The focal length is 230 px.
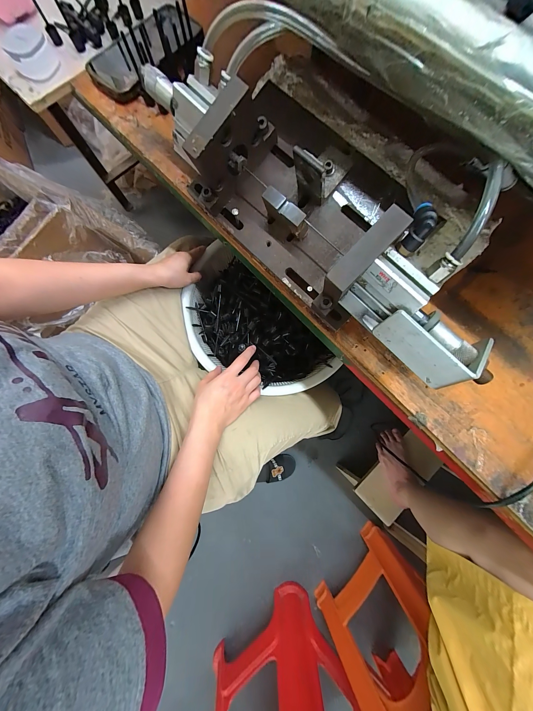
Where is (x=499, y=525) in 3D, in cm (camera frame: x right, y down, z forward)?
(37.1, 27.1, 36.9)

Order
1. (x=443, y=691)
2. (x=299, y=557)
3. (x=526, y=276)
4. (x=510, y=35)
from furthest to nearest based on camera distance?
(x=299, y=557), (x=443, y=691), (x=526, y=276), (x=510, y=35)

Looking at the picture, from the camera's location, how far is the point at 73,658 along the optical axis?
0.455 feet

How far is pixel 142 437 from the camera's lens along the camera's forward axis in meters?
0.28

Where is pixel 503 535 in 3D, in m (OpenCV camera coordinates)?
(0.366, 0.279, 0.359)

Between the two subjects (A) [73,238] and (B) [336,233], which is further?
(A) [73,238]

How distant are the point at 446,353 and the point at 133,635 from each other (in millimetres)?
313

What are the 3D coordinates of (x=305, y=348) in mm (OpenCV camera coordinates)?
(79, -15, 467)

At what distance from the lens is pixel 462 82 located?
150 millimetres

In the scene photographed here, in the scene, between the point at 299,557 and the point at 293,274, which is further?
the point at 299,557

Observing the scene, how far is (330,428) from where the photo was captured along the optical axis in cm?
53.3

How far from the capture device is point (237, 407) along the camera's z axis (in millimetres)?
374

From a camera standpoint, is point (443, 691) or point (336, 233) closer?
point (336, 233)

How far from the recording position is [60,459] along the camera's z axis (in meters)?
0.17

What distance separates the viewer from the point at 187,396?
38.7cm

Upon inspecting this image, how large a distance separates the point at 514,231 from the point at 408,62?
23.9 cm

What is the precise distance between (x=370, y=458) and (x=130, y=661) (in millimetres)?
905

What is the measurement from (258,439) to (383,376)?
22.4 centimetres

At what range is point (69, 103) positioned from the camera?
3.378 feet

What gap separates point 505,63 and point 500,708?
687 millimetres

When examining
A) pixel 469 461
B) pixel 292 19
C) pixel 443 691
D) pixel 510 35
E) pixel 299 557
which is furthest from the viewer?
pixel 299 557

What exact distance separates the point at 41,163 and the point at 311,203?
1844 mm

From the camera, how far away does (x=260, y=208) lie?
0.26 m
